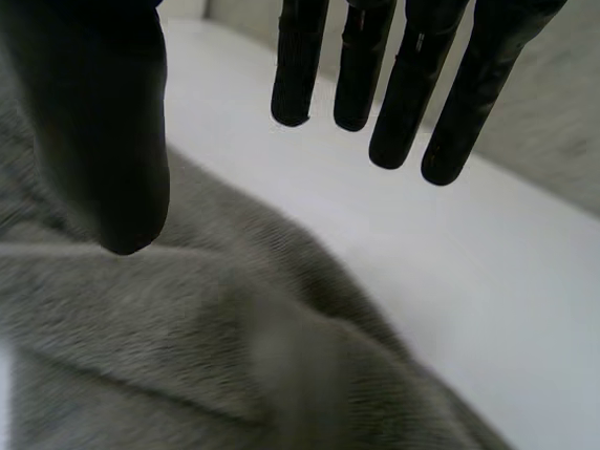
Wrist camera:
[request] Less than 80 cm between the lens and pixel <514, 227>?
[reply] Yes
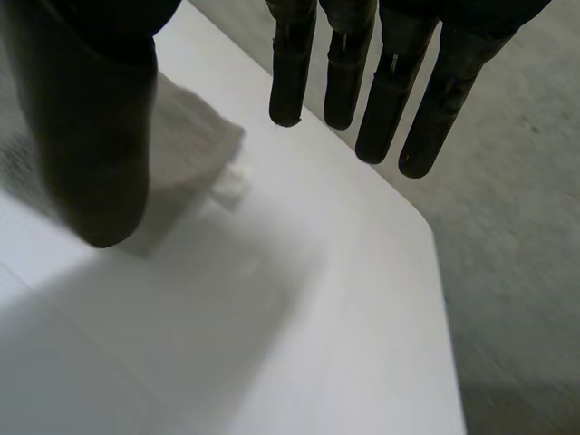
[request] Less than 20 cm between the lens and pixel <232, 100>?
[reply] No
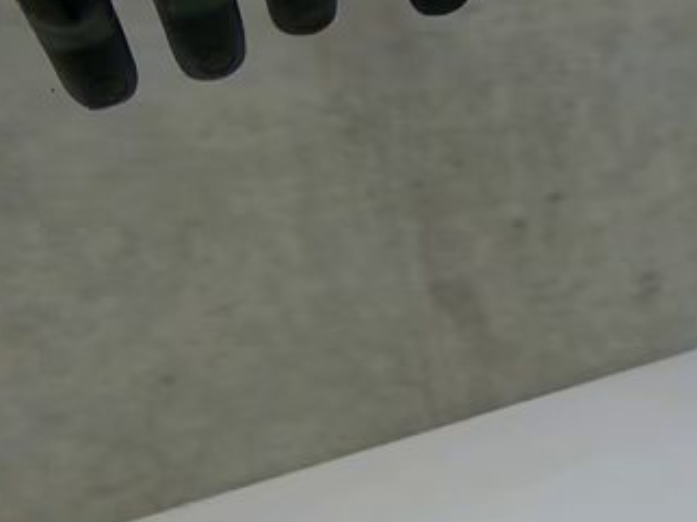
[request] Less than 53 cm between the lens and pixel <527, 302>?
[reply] No
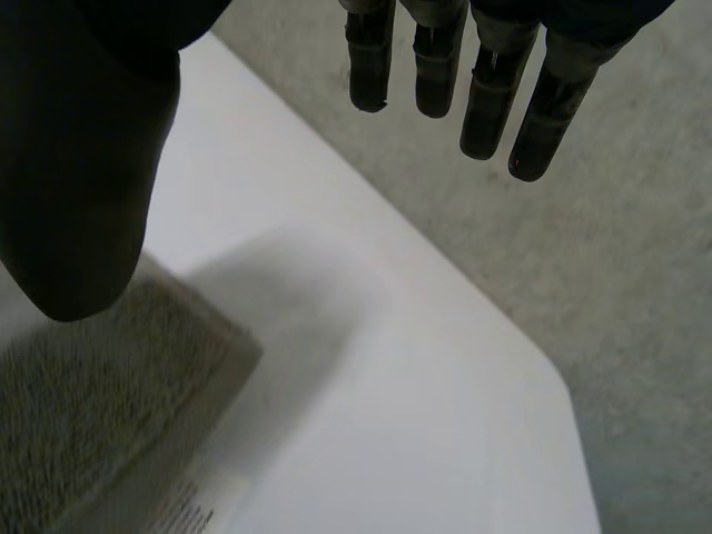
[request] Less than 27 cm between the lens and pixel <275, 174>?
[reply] No
